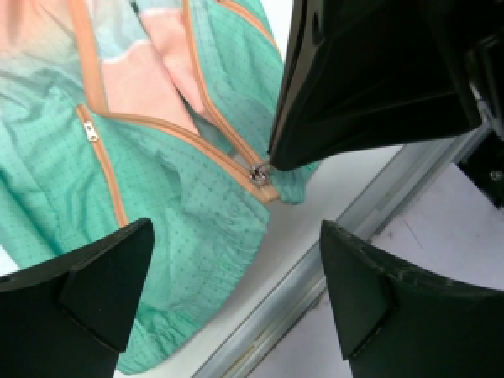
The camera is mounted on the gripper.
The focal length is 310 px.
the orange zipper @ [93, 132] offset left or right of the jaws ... left 15cm
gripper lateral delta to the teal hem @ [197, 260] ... left 3cm
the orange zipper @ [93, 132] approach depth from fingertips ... 16cm
